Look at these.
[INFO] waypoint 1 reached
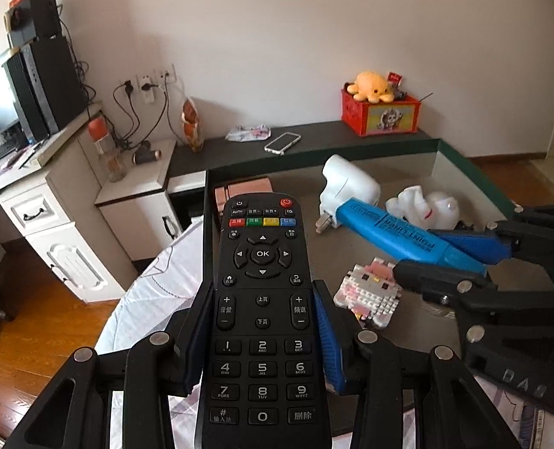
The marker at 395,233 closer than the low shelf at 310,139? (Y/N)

Y

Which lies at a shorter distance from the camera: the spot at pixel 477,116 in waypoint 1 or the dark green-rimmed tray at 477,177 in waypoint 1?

The dark green-rimmed tray at 477,177 in waypoint 1 is closer.

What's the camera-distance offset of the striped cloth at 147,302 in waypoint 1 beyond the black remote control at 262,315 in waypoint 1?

10.2 cm.

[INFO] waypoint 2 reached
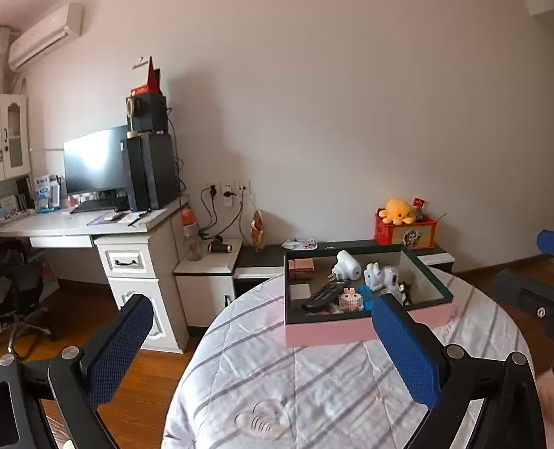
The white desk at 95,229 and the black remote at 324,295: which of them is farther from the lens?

Probably the white desk.

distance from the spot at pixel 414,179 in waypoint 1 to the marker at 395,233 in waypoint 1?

I'd say 19.8 cm.

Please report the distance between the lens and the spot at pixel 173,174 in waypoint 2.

That's 133.0 cm.

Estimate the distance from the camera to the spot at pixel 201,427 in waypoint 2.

Depth: 23.3 cm.

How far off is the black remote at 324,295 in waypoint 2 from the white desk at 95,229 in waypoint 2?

Looks like 104.1 cm.

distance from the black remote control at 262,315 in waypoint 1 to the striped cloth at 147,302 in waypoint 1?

Close to 15.0 cm.

